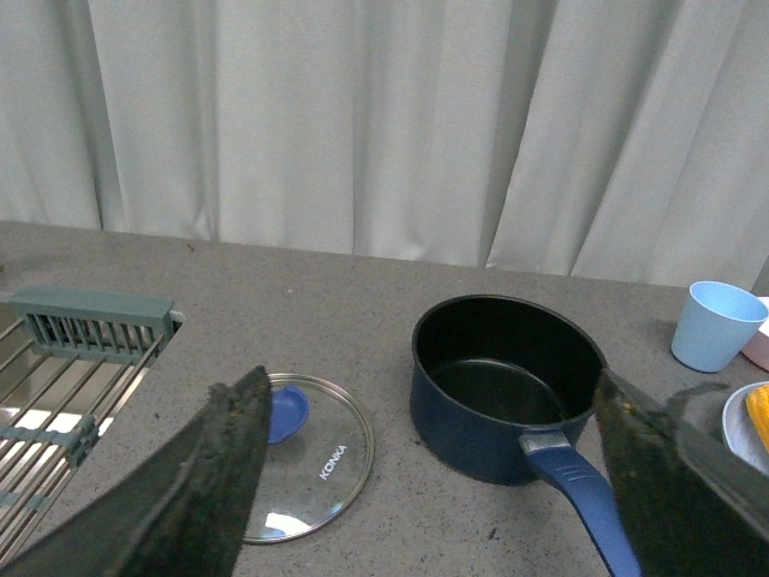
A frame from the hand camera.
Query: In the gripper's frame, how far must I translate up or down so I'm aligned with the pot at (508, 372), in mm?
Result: The up/down move of the end effector in its own frame that lines it up with the pot at (508, 372) is 261mm down.
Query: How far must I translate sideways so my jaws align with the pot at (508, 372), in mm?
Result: The left/right gap between the gripper fingers and the pot at (508, 372) measures 124mm to the right.
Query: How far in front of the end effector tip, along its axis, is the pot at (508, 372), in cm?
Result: The fingertips would come level with the pot at (508, 372) after a forward move of 32.6cm.
